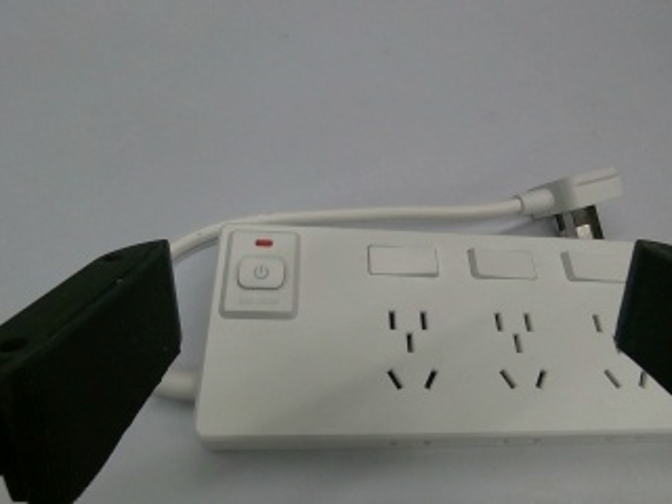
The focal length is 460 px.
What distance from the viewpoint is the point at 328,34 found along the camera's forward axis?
298 mm

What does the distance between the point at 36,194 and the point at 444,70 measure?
238 millimetres

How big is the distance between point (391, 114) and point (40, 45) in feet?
0.68

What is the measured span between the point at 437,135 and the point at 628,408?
16.8cm

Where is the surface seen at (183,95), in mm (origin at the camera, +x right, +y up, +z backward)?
(-85, 88, -263)

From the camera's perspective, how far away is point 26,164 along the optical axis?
23.3 cm

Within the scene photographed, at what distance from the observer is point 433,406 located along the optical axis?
0.533 ft

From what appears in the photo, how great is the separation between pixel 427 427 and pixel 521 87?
0.23 m

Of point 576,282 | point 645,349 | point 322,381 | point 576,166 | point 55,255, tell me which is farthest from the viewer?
point 576,166

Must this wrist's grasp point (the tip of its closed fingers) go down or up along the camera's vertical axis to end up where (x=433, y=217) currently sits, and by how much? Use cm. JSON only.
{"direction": "up", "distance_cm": 2.4}

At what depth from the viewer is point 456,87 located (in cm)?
28.2

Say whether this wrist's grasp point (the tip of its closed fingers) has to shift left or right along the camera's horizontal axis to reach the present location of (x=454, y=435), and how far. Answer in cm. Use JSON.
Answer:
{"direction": "right", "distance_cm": 2.5}

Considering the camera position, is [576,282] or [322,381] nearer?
[322,381]

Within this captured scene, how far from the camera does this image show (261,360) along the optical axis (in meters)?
0.17

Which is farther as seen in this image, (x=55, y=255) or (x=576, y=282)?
(x=55, y=255)

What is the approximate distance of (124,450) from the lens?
6.83 inches

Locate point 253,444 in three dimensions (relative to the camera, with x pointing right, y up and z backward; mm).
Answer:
(-29, -68, -163)

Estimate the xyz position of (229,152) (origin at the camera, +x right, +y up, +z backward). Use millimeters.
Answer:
(-55, 53, -245)

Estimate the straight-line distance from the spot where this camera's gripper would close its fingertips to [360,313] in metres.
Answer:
0.07

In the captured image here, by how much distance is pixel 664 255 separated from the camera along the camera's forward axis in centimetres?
7.9

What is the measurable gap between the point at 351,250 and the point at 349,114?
4.25 inches

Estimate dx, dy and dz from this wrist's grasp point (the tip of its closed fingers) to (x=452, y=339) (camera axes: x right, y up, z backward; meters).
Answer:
(0.028, -0.026, -0.062)

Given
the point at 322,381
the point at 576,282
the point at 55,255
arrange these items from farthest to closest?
the point at 55,255
the point at 576,282
the point at 322,381

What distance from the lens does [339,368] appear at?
0.17 meters

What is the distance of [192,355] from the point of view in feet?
0.63

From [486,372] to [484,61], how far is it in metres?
0.22
